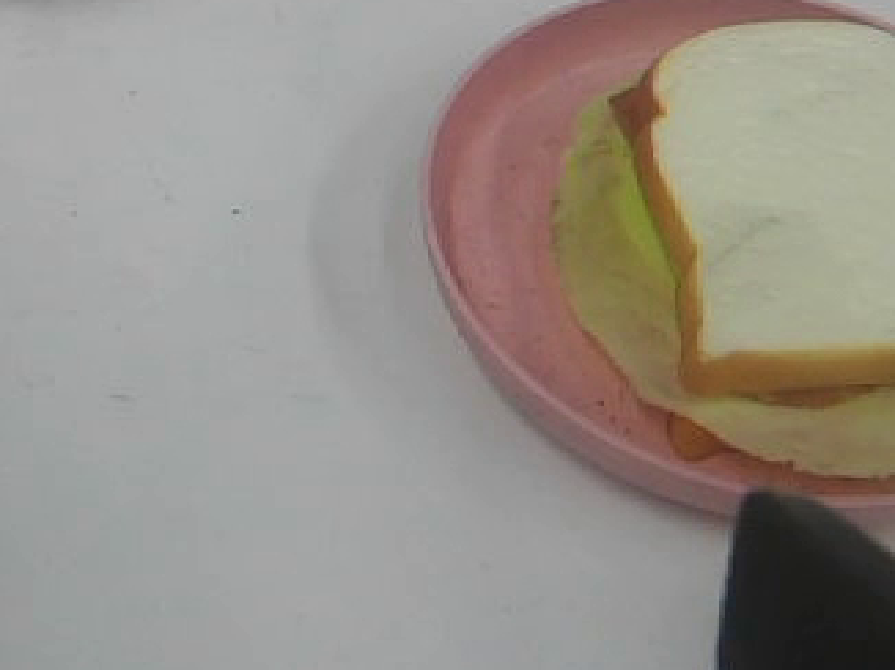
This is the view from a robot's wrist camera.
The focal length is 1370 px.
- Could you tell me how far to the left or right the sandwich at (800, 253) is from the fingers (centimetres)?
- Right: 13.5 centimetres
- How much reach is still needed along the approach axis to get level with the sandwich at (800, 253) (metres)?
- 0.258 metres
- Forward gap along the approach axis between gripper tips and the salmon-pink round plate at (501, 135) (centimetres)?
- 35.0 centimetres
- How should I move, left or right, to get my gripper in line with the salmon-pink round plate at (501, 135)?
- Right
